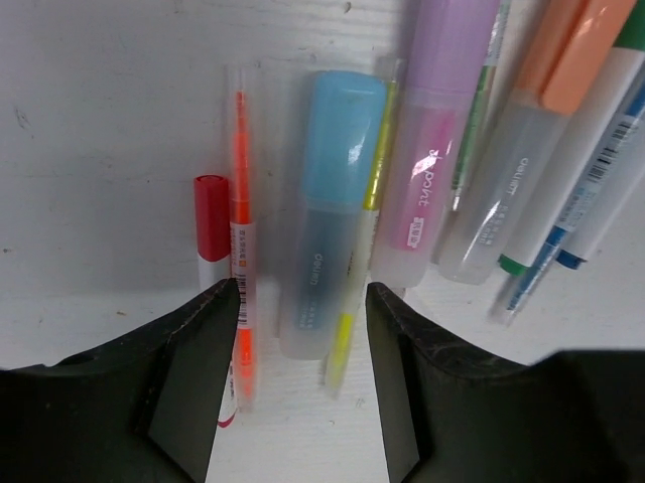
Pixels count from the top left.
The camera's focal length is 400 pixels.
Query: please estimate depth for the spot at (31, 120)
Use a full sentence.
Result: The spot at (31, 120) appears at a camera distance of 0.13 m.
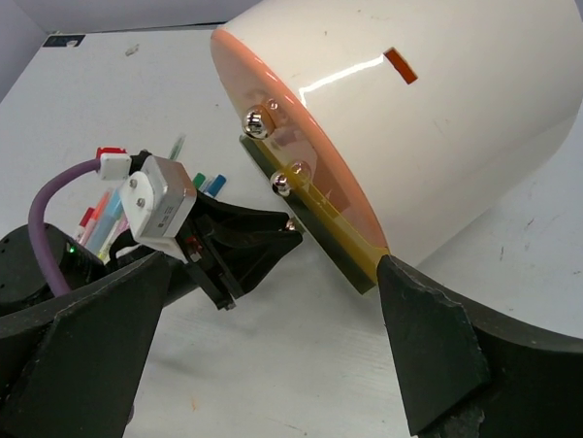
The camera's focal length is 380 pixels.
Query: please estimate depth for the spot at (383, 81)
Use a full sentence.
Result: The spot at (383, 81) appears at a camera distance of 0.20 m.
